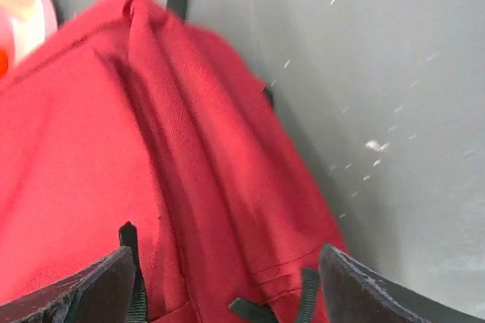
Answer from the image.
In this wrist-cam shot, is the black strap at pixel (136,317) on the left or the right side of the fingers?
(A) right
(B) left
(B)
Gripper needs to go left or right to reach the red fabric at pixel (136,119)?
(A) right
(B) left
(B)
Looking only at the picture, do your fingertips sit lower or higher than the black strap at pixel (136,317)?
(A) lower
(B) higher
(B)
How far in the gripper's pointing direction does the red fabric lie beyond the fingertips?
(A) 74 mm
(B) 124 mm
(A)
